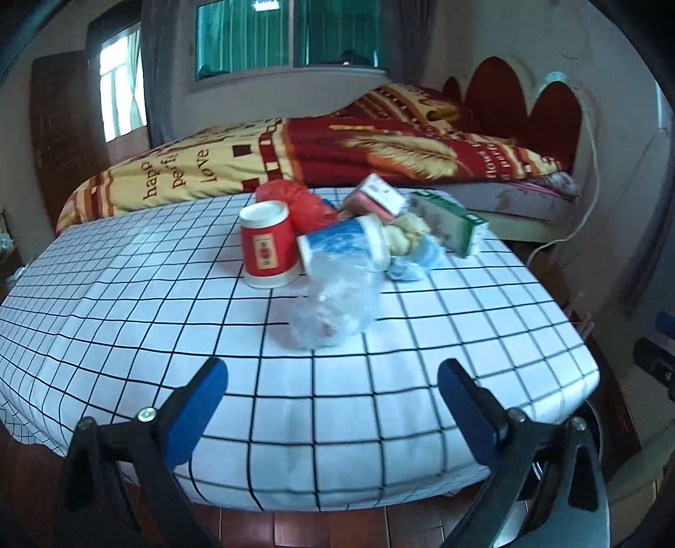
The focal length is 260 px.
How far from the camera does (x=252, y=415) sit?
0.171 meters

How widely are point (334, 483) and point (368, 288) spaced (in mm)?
152

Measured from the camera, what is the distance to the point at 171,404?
7.2 cm

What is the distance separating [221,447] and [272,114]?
2.069 meters

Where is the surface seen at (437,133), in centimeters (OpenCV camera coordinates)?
(44.5, -64.1, 86.5)

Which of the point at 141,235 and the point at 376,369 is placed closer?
the point at 376,369

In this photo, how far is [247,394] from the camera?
184 millimetres

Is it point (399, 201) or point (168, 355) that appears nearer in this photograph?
point (168, 355)

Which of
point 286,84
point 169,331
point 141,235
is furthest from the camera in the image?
point 286,84

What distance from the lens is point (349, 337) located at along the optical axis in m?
0.224

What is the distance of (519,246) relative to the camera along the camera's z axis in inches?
33.20

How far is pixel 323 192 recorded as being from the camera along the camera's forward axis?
0.522 metres

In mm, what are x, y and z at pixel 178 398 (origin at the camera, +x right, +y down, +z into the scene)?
(-55, 40, 76)

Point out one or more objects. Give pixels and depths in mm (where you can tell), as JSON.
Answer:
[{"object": "red paper cup", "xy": [266, 244], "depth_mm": 256}, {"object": "checked tablecloth", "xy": [379, 404], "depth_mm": 177}, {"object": "crumpled clear plastic bag", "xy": [337, 304]}, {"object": "red-and-white box", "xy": [377, 197], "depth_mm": 263}, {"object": "green carton", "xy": [449, 221], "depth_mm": 322}]

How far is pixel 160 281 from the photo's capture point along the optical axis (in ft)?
0.974

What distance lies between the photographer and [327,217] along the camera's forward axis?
0.278 metres

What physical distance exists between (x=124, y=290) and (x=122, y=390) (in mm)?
173

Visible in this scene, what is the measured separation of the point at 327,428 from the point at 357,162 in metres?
0.551
